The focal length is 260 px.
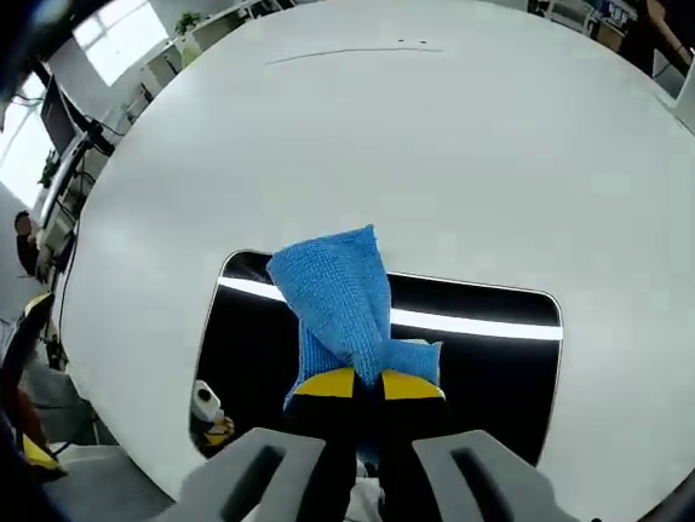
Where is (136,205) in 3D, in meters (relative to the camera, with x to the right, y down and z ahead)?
(-0.288, -0.074, 0.252)

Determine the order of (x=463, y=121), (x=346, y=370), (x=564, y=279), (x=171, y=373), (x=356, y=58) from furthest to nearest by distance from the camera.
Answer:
(x=356, y=58), (x=463, y=121), (x=171, y=373), (x=564, y=279), (x=346, y=370)

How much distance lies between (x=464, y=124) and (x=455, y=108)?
0.03 metres

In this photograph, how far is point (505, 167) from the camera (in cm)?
16.2

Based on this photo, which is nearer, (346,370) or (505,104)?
(346,370)

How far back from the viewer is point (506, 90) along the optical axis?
19.9cm

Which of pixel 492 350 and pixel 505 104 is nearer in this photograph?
pixel 492 350

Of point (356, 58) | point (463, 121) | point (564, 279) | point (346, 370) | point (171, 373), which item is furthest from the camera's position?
point (356, 58)

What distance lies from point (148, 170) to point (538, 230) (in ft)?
1.54

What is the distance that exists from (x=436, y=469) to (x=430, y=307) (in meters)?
0.10

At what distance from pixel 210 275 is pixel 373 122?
189 millimetres

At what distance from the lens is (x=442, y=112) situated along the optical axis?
19.6 centimetres

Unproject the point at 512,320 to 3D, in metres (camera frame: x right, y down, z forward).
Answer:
(0.094, 0.034, 0.121)

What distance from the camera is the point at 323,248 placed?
0.401ft

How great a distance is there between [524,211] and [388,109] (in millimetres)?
152

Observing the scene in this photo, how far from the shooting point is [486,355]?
118mm

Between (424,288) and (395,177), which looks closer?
(424,288)

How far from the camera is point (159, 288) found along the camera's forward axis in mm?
188

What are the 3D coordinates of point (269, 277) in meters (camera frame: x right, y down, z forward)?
(-0.051, 0.011, 0.162)

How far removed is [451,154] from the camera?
0.18m

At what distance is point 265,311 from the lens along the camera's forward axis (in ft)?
0.51

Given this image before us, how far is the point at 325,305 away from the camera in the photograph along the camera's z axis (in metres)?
0.11

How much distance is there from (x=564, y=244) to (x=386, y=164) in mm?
148
